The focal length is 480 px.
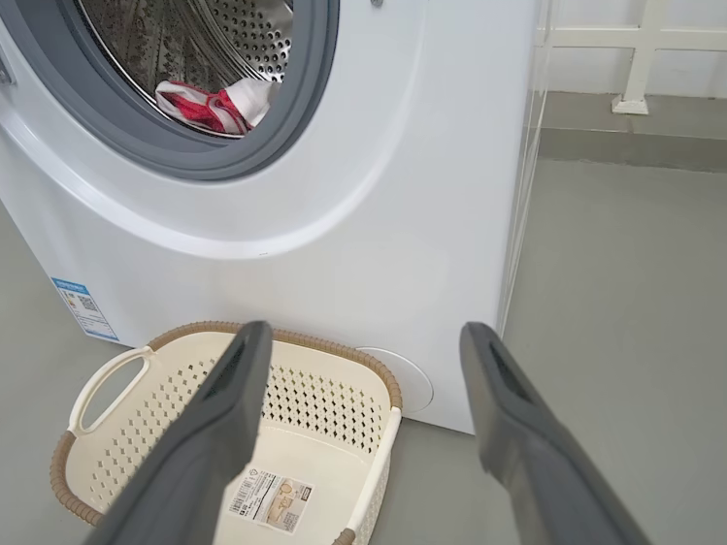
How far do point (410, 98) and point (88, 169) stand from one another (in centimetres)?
37.0

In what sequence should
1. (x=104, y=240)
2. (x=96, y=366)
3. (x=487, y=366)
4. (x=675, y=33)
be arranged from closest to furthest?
1. (x=487, y=366)
2. (x=104, y=240)
3. (x=96, y=366)
4. (x=675, y=33)

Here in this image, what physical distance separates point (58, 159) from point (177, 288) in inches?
7.46

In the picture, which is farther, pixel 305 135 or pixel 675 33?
pixel 675 33

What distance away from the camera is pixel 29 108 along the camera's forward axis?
0.47 meters

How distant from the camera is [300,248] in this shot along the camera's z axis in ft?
1.48

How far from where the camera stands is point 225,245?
1.636ft

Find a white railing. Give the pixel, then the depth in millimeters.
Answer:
(700,37), 978 millimeters

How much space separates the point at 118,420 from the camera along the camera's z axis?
476 millimetres

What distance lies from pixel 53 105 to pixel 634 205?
3.050 feet

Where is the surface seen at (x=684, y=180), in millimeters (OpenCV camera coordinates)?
(640, -182, 961)

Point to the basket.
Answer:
(165, 414)

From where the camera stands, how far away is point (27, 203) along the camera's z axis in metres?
0.56

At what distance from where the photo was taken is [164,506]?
58mm

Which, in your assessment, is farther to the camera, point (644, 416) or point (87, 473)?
point (644, 416)

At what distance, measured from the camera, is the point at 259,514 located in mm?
491

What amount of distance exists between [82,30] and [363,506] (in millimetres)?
512

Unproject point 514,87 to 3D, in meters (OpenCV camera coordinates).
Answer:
(0.094, -0.114, 0.296)

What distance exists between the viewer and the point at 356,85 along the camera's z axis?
1.145 ft
